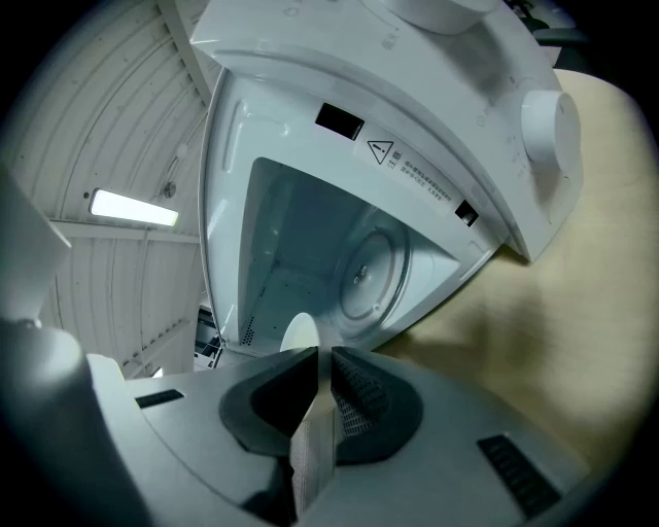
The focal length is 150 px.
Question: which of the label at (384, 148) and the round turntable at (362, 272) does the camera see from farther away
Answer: the round turntable

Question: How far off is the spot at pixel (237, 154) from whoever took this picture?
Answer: 6.8 centimeters

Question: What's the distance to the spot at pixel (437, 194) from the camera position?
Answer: 8.0 centimeters

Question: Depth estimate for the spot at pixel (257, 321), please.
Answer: 28.7 centimeters

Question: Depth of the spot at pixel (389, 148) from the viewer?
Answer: 6.6 centimeters

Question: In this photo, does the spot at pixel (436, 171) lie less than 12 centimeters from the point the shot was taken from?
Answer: yes

